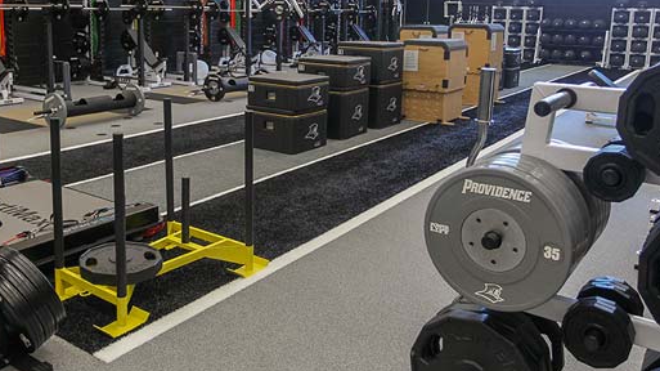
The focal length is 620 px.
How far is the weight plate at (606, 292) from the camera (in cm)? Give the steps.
Edge pixels: (580, 289), (644, 307)
Real size ~ 18.4 cm
Apparent size = sqrt((644 - 580)**2 + (307 - 289)**2) = 66 px
Distance = focal length * real size / apparent size = 620 * 18.4 / 66 = 172.8 cm
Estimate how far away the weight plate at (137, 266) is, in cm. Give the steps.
Edge pixels: (78, 263), (163, 260)
Real size ~ 34.9 cm
Apparent size = sqrt((163 - 78)**2 + (263 - 260)**2) = 85 px
Distance = focal length * real size / apparent size = 620 * 34.9 / 85 = 254.6 cm
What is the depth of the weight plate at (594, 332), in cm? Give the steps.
Edge pixels: (562, 332), (634, 332)
Real size ~ 18.6 cm
Apparent size = 634 - 562 = 72 px
Distance = focal length * real size / apparent size = 620 * 18.6 / 72 = 160.2 cm
